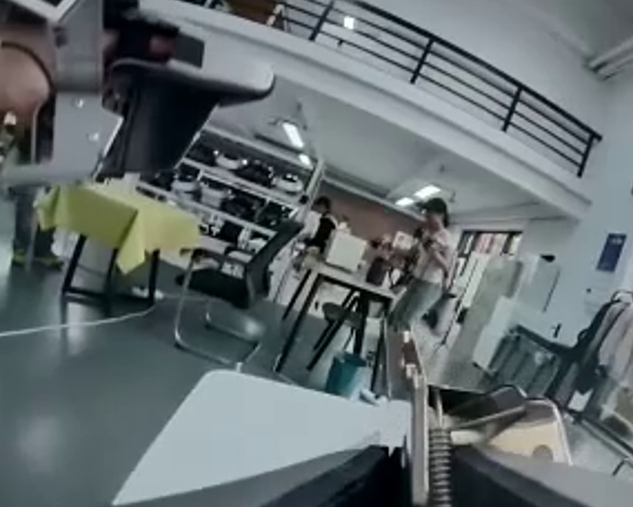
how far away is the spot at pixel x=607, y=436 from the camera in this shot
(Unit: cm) That's 211.7 cm.
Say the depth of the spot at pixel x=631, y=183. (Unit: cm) The camera is 262.6 cm from the spot at pixel x=631, y=183.
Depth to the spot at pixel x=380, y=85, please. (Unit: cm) That's 342.0 cm.
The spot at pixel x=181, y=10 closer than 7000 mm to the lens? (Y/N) Y
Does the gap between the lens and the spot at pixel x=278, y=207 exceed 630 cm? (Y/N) N
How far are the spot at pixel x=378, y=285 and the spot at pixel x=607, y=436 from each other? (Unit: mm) Just about 2748 mm.
